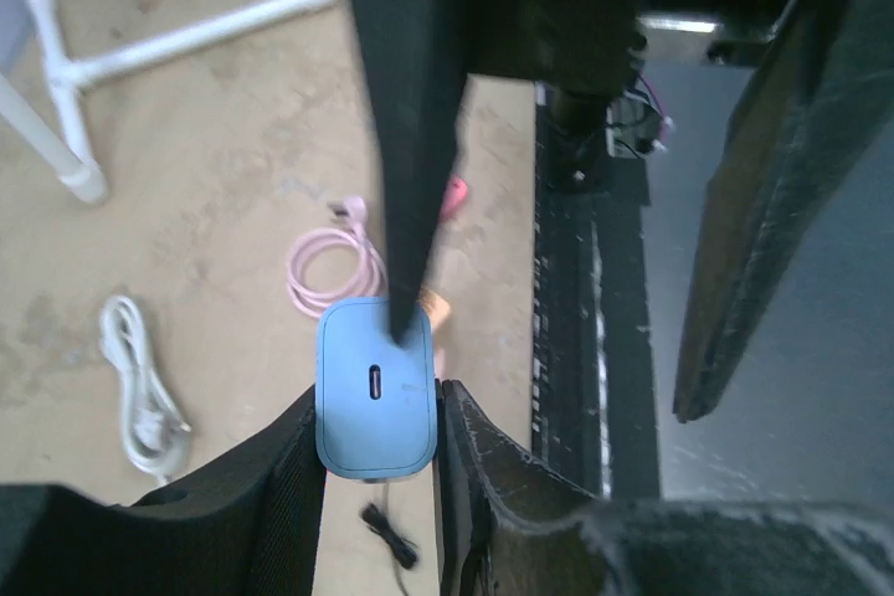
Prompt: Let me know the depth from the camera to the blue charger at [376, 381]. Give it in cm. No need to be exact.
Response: 12 centimetres or so.

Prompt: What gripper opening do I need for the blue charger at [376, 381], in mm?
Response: About 27 millimetres across.

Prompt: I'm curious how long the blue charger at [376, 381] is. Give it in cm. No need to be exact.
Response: 4 centimetres, roughly.

